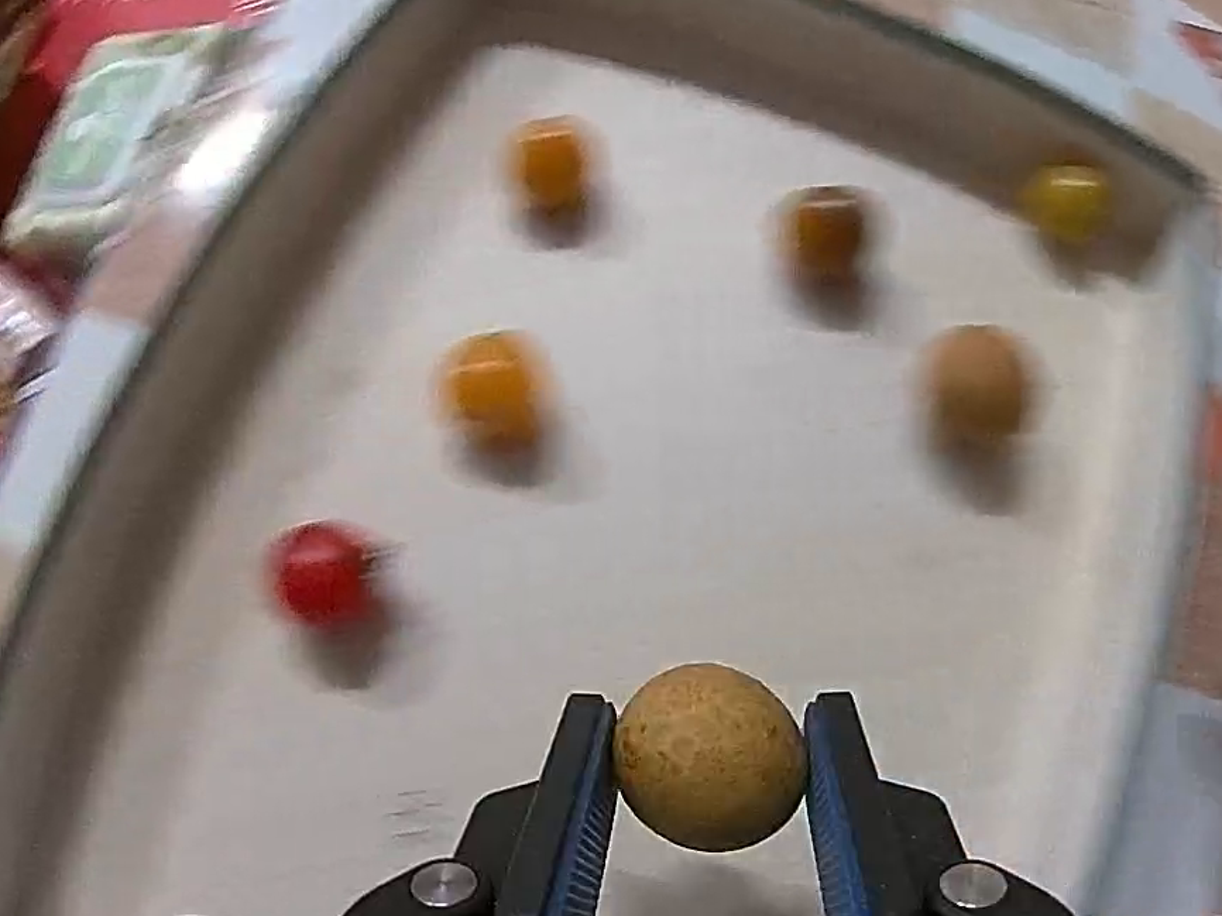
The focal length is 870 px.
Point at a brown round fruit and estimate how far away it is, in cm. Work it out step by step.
Pixel: (706, 744)
Opposite edges: (710, 664), (710, 850)
Span in the image = 850 - 664 = 186 px
Actual span ≈ 2.5 cm
Distance from the camera = focal length × actual span / span in the image = 870 × 2.5 / 186 = 11.7 cm
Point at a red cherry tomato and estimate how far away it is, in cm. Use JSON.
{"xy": [322, 566], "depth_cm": 14.8}
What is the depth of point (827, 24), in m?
0.197
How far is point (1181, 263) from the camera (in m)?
0.195
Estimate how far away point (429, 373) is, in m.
0.182
